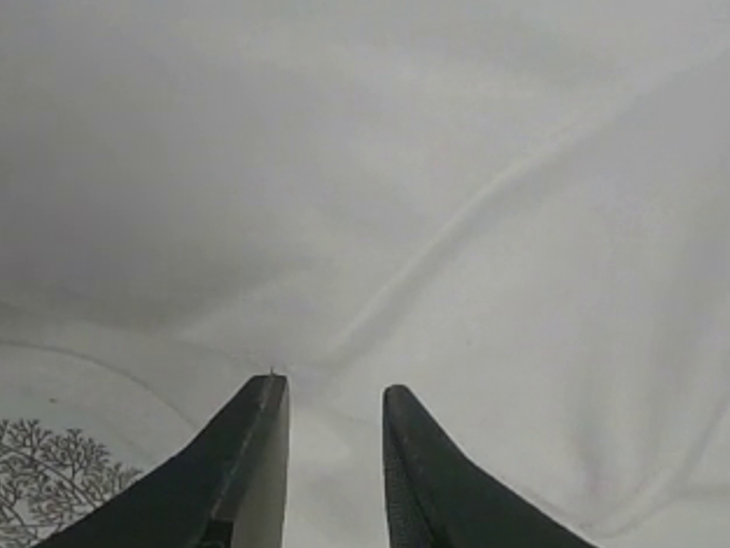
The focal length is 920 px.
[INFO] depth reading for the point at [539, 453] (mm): 265
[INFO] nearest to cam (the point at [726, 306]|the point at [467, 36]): point at [467, 36]
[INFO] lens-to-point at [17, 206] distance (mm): 166
